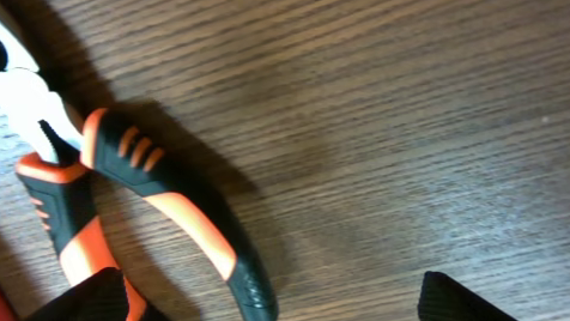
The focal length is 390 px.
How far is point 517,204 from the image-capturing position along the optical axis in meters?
0.135

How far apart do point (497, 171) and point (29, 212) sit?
0.164 m

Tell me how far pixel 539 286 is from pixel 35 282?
0.188m

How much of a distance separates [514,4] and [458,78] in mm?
26

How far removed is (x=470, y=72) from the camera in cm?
12.2

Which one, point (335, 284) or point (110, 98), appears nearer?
point (110, 98)

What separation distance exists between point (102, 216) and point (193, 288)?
42mm

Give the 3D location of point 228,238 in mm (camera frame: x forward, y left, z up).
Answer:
(120, 18, -24)

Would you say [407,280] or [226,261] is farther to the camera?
[407,280]

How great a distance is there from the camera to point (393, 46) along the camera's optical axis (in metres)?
0.119

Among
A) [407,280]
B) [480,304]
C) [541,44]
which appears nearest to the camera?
[480,304]

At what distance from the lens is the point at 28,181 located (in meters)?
0.115

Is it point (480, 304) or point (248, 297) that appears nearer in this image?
point (480, 304)

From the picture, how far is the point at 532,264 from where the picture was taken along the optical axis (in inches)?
5.60

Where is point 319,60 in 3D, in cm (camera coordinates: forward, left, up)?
(12.0, -1.0, 3.1)

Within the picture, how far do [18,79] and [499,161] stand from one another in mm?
152

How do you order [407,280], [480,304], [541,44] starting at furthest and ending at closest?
1. [407,280]
2. [541,44]
3. [480,304]

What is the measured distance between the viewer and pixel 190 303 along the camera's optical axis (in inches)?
5.82

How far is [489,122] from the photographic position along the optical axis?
0.127 m

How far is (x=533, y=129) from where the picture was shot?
0.127 m

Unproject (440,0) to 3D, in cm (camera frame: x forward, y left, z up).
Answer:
(11.5, -4.6, 4.8)

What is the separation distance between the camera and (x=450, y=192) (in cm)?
13.4

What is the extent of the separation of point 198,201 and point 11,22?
0.075m
